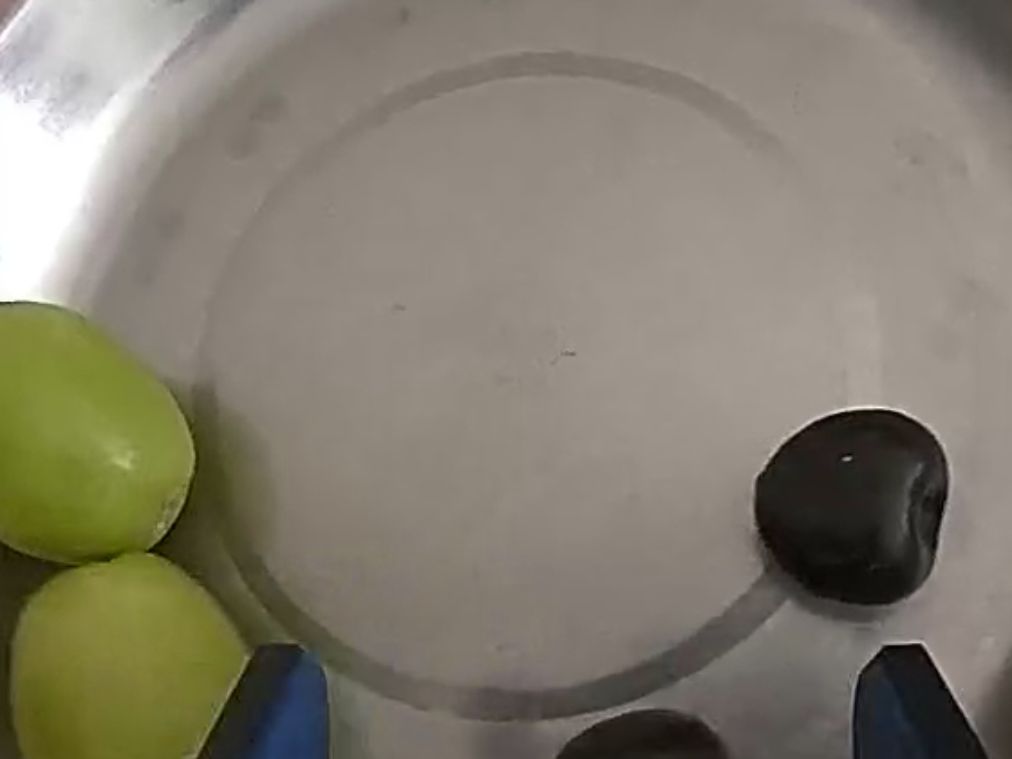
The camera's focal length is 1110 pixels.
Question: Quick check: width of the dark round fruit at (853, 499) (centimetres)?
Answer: About 2.6 centimetres

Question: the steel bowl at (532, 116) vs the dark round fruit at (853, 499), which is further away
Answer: The steel bowl

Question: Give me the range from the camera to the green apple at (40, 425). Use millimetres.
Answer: About 151 millimetres

